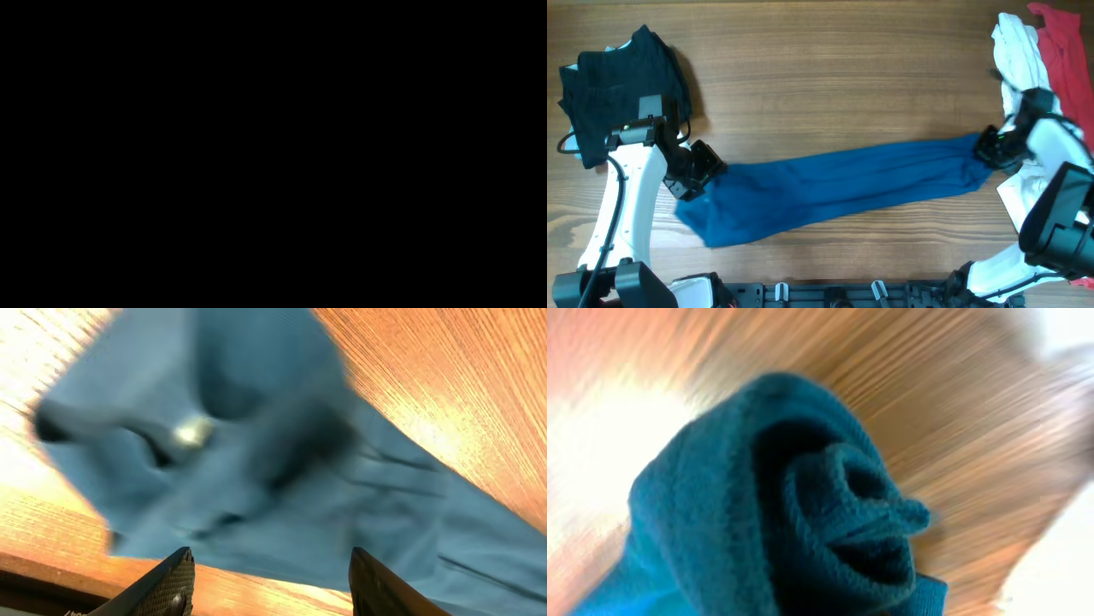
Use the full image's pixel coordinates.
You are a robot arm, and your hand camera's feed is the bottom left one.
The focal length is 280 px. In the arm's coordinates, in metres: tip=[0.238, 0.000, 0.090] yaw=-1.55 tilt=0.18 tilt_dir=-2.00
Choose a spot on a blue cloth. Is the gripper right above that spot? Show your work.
Blue cloth: pixel (256, 436)
Spot straight below the gripper: (246, 433)
Error right in the picture ~ 0.006 m
Error up in the picture ~ -0.002 m
Picture right, in the arm's axes = (cos(yaw), sin(yaw)) = (cos(-1.55), sin(-1.55)) = (0.021, -1.000)
Picture up, in the arm's axes = (-sin(yaw), cos(yaw)) = (1.000, 0.021)
Move = error right * picture right + error up * picture up = 0.006 * (0.021, -1.000) + (-0.002) * (1.000, 0.021) = (-0.002, -0.006) m
Goal = tip + move = (0.238, 0.000) + (-0.002, -0.006) = (0.236, -0.006) m
Distance to move = sqrt((-0.002)**2 + (-0.006)**2) = 0.006 m
Lined up (within 0.02 m)? 0.006 < 0.02, so yes
